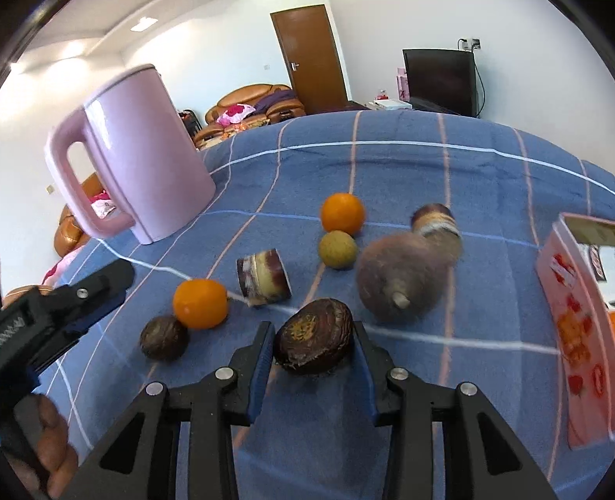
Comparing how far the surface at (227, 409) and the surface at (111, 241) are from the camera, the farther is the surface at (111, 241).
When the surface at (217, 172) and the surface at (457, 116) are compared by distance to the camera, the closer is the surface at (457, 116).
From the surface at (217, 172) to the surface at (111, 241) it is 20.4 cm.
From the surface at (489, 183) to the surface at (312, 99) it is 418.5 cm.
